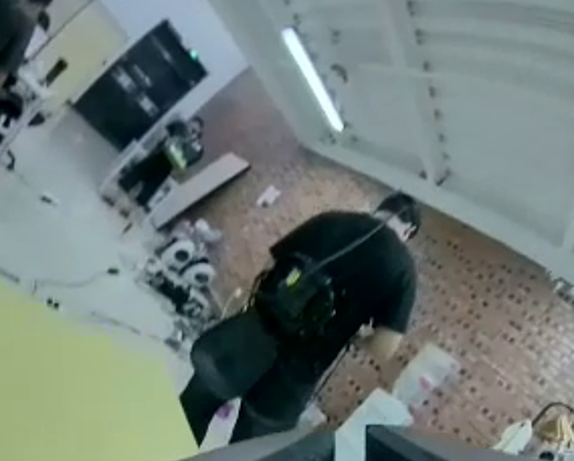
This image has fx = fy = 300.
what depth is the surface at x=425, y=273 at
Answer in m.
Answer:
2.593 m
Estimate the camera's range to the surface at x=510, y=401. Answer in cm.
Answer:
160.0 cm
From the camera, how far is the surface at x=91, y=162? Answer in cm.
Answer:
480.6 cm
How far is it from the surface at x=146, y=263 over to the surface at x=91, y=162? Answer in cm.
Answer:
274.9 cm
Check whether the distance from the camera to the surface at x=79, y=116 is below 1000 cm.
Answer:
yes
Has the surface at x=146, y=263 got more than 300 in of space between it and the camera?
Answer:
no
